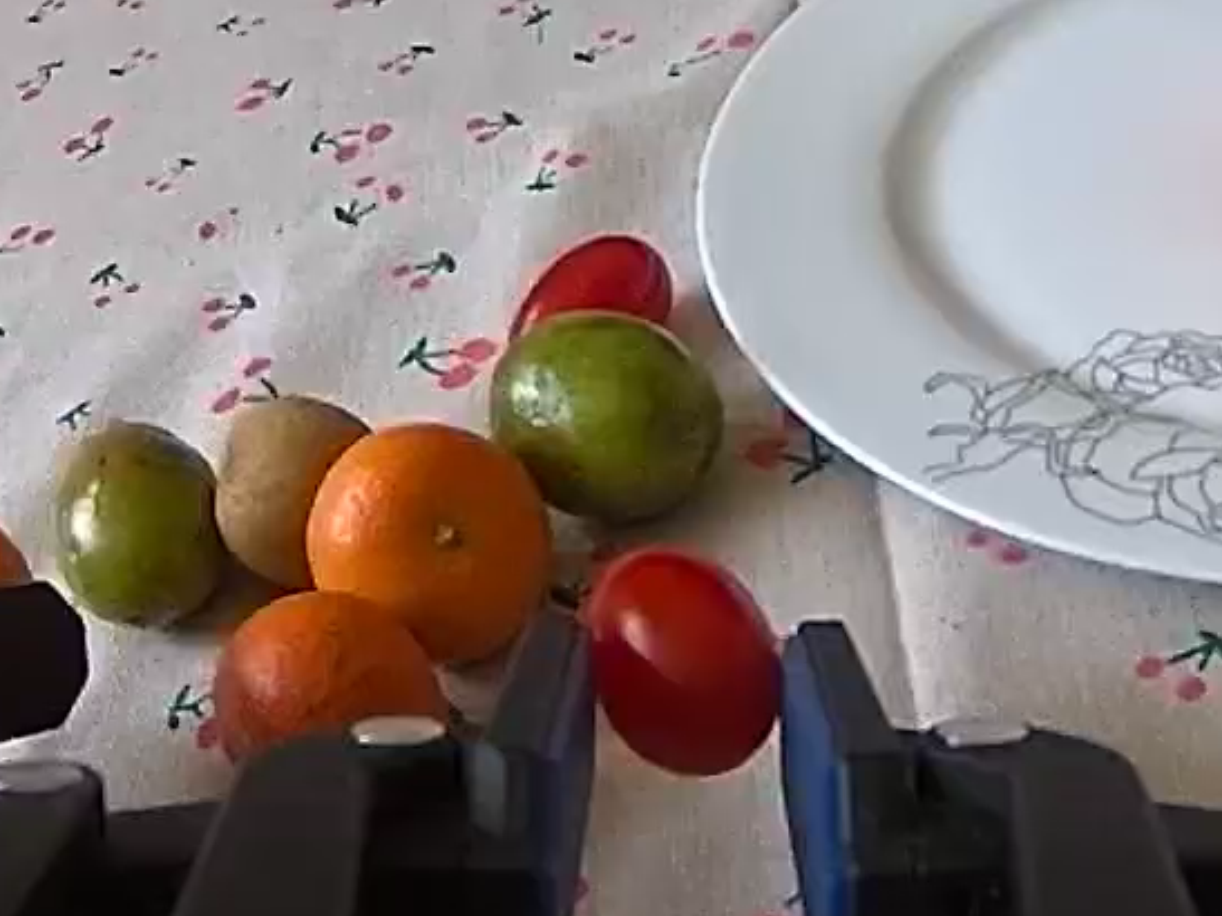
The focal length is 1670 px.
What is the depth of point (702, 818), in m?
0.191
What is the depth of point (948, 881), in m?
0.093
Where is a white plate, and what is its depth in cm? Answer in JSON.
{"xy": [921, 197], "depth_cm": 27.3}
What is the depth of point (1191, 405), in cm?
22.1
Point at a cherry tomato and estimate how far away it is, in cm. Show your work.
Position in the image: (680, 662)
Endpoints: (666, 545), (705, 779)
Size in the image = sqrt((705 - 666)^2 + (779 - 545)^2) = 237 px
Physical size: about 2.1 cm
Depth = focal length * physical size / size in the image = 1670 * 2.1 / 237 = 14.8 cm
